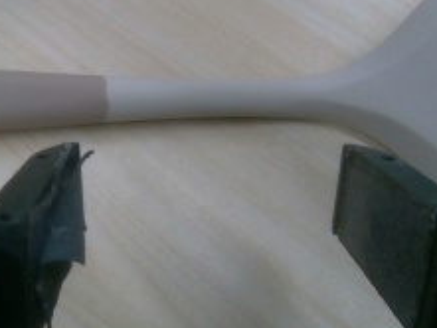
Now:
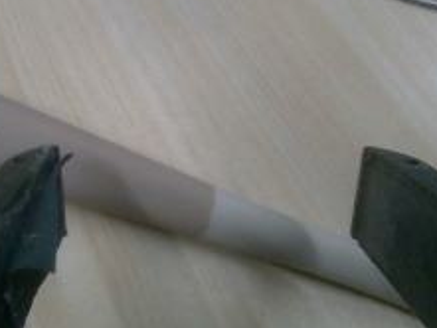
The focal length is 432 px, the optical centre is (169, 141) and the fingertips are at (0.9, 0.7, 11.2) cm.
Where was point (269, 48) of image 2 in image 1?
out of view
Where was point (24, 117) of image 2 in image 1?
out of view
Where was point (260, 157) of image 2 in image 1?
[141, 54]
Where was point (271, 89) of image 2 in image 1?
[132, 4]
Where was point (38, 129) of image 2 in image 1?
out of view
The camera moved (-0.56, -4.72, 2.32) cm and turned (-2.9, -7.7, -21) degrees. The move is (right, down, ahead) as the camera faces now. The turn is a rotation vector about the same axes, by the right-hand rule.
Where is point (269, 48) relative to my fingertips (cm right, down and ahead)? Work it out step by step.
In image 1: out of view, so can't triangulate
Estimated depth ≈ 16.7 cm
Right of the camera = (x - centre x) * depth / focal length = (269 - 169) * 16.7 / 432 = 3.9 cm
Down from the camera = (y - centre y) * depth / focal length = (48 - 141) * 16.7 / 432 = -3.6 cm
From the fingertips = (right, down, depth) - fingertips = (3.9, -3.6, 16.7) - (0.9, 0.7, 11.2) = (3.0, -4.3, 5.5) cm
Between the fingers? no
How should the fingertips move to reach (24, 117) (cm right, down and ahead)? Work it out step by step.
In image 1: out of view, so can't triangulate
Estimated depth ≈ 12.8 cm
Right of the camera = (x - centre x) * depth / focal length = (24 - 169) * 12.8 / 432 = -4.3 cm
Down from the camera = (y - centre y) * depth / focal length = (117 - 141) * 12.8 / 432 = -0.7 cm
From the fingertips = (right, down, depth) - fingertips = (-4.3, -0.7, 12.8) - (0.9, 0.7, 11.2) = (-5.2, -1.4, 1.6) cm
Between the fingers? no
